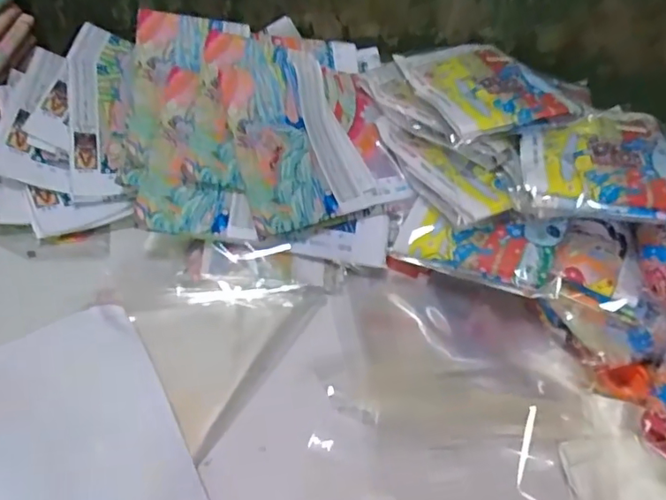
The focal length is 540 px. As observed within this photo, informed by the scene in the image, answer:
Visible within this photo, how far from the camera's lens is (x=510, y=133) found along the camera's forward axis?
3.114 feet

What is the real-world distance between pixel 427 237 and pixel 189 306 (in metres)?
0.415

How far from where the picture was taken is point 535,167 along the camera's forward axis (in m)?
0.890

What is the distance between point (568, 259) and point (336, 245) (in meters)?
0.381

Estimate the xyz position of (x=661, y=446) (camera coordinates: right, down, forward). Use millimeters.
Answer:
(408, 244, 675)

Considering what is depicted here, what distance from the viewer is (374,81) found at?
109.6 centimetres

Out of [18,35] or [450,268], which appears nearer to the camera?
[450,268]

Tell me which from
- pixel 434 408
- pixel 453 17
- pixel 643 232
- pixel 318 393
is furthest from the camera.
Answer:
pixel 453 17

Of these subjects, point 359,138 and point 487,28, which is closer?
point 359,138

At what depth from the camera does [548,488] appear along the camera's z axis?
0.690 m

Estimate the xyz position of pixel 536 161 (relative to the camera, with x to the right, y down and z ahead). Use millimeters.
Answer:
(339, -148, 904)

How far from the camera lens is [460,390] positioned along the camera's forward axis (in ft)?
3.536

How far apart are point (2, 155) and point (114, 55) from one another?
32.4 cm

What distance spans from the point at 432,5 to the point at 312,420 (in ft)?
2.972

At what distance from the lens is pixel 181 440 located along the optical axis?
715 mm

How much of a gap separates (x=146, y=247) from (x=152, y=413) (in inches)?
13.51

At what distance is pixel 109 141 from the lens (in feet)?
3.577

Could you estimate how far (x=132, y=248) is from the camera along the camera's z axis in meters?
0.978

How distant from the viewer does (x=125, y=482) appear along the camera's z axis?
66.4cm

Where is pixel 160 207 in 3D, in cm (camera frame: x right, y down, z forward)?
(-29.5, -7.3, 92.9)

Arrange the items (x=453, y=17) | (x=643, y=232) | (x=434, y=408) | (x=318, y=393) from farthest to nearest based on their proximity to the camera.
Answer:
(x=453, y=17)
(x=434, y=408)
(x=643, y=232)
(x=318, y=393)

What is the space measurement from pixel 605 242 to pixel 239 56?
729mm

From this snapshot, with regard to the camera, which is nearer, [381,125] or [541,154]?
[541,154]
